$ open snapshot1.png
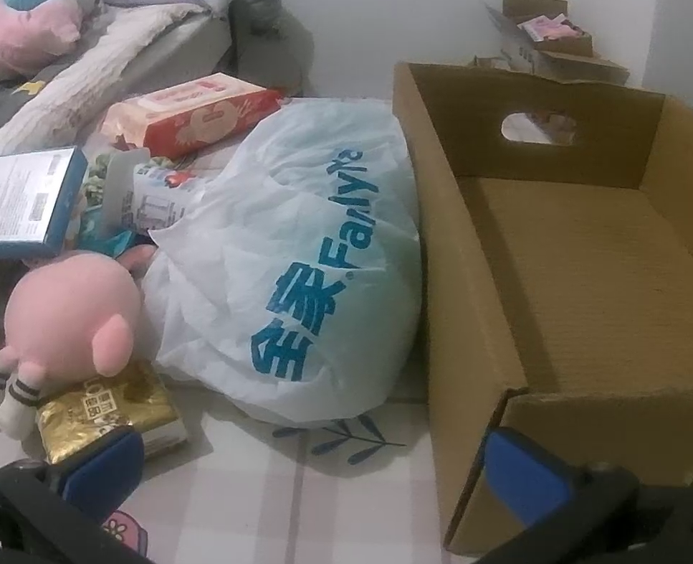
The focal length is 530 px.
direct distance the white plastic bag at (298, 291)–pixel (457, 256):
75 millimetres
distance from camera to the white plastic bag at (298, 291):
248 millimetres
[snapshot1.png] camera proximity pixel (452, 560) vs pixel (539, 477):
Pixel (539, 477)
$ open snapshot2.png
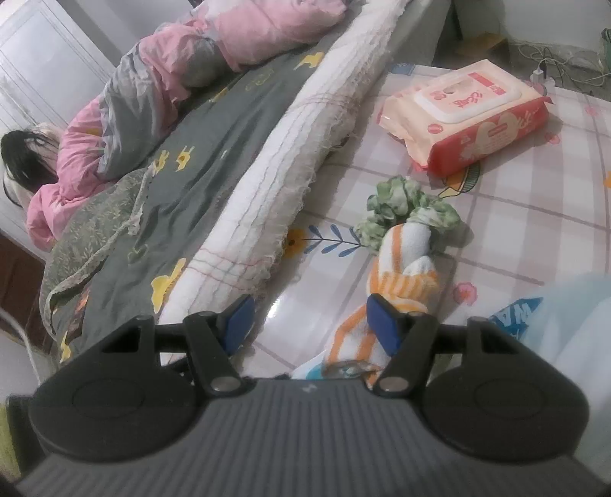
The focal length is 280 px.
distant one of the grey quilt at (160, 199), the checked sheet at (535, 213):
The grey quilt
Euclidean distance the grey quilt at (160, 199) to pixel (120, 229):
98 millimetres
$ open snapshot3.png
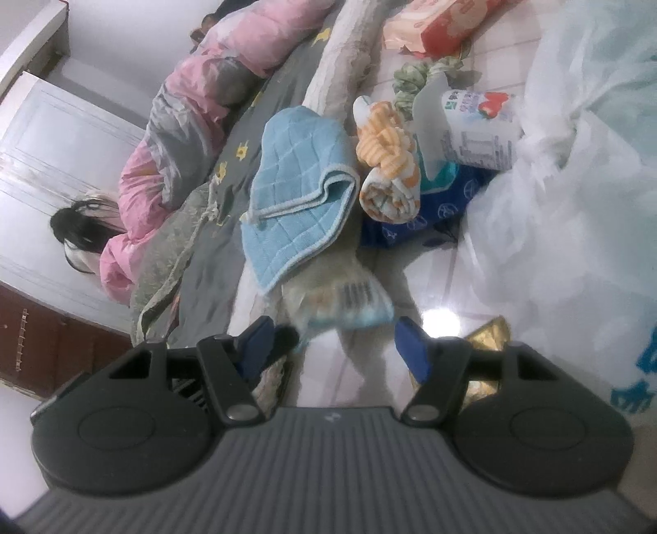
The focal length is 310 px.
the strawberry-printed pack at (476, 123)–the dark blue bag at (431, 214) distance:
82 millimetres
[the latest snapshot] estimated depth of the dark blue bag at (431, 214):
218 millimetres
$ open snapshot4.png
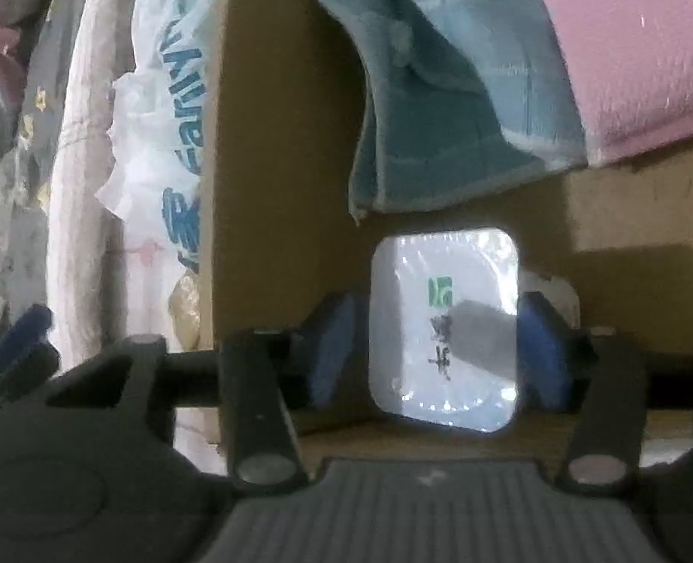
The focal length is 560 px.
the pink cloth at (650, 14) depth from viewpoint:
156 millimetres
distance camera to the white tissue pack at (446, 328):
131 millimetres
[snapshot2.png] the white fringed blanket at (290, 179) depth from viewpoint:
298 millimetres
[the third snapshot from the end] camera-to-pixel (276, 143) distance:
331 millimetres
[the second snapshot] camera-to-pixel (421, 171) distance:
292 millimetres
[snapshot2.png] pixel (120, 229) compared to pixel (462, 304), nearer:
Pixel (462, 304)
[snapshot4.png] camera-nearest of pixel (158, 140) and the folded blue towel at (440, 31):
The folded blue towel at (440, 31)
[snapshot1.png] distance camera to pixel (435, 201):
268 millimetres
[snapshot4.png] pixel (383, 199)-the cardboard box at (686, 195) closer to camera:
The cardboard box at (686, 195)
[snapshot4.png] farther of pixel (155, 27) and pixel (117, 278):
Pixel (117, 278)
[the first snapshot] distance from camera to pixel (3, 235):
267 millimetres
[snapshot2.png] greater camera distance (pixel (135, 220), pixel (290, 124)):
Pixel (135, 220)
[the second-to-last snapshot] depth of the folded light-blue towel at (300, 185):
273 millimetres
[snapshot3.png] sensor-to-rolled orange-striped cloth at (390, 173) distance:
197 millimetres
